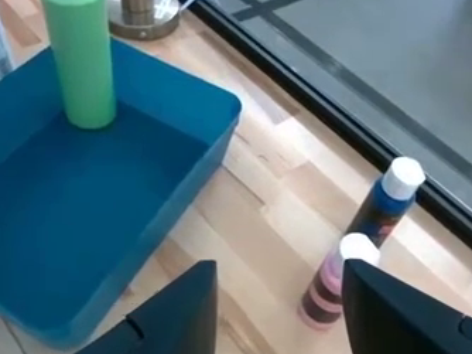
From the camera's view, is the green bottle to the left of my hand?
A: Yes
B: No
A
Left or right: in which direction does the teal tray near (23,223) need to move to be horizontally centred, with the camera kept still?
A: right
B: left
A
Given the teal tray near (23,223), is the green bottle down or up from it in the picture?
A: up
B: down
A
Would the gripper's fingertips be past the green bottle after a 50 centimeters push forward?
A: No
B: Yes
B
